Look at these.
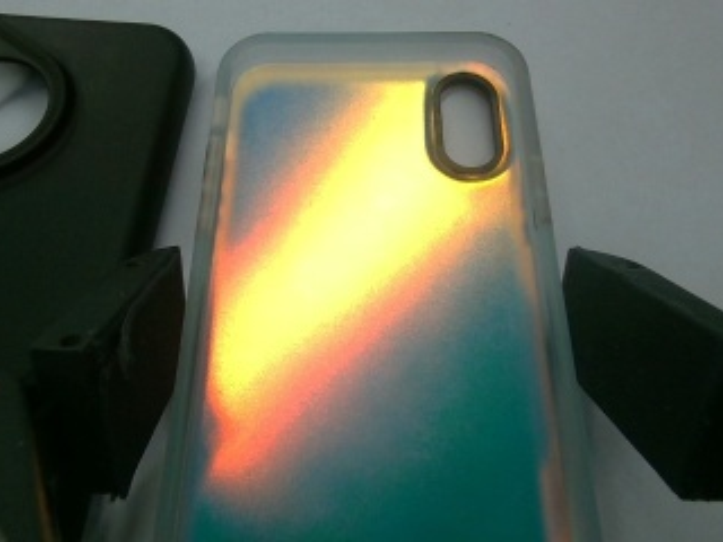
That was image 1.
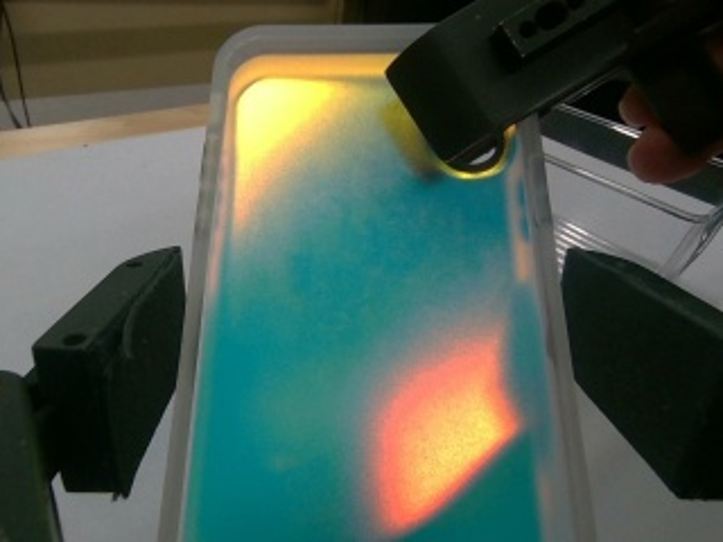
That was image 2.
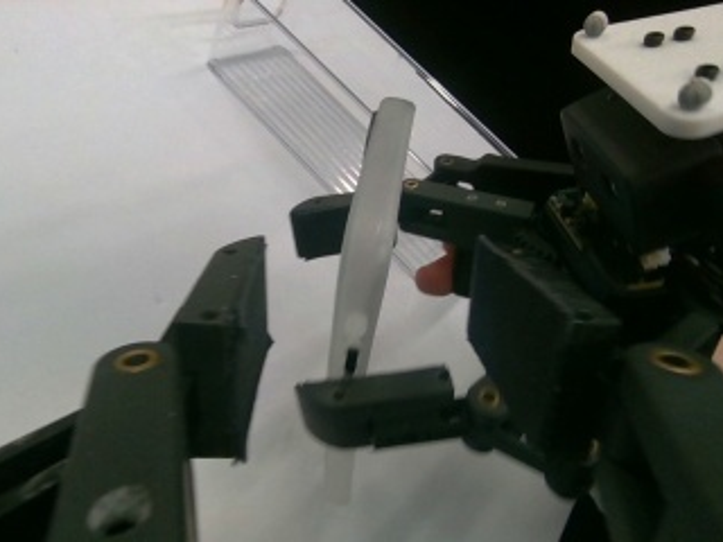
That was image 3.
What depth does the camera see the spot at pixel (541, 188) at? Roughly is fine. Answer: Relative to the camera, the spot at pixel (541, 188) sits at a depth of 19 cm.
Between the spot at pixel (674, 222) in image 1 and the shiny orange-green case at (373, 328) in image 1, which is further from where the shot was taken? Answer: For the shiny orange-green case at (373, 328) in image 1 versus the spot at pixel (674, 222) in image 1, the deeper object is the spot at pixel (674, 222) in image 1.
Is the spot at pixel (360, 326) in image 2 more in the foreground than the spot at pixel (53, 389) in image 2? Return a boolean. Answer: false
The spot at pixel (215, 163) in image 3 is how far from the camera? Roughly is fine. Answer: The spot at pixel (215, 163) in image 3 appears at a camera distance of 33 cm.
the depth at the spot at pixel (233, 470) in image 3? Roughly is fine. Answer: The estimated depth of the spot at pixel (233, 470) in image 3 from the camera is 23 cm.
